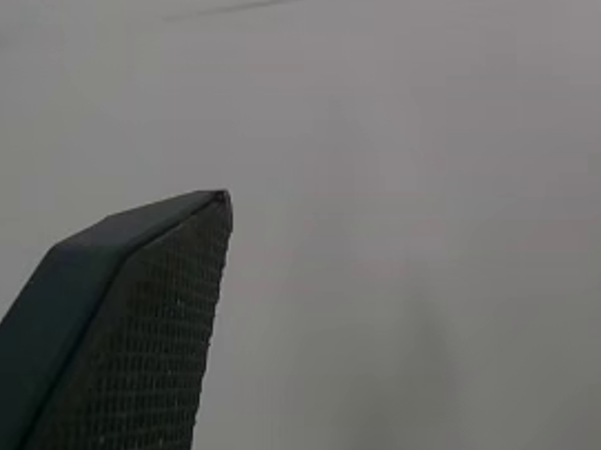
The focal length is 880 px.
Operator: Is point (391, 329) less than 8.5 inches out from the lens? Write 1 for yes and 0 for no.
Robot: 1
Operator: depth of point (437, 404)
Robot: Close to 5.8 inches.
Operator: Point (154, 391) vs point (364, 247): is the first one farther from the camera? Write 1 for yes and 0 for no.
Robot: 0
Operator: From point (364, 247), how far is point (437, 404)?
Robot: Looks like 1.4 inches.
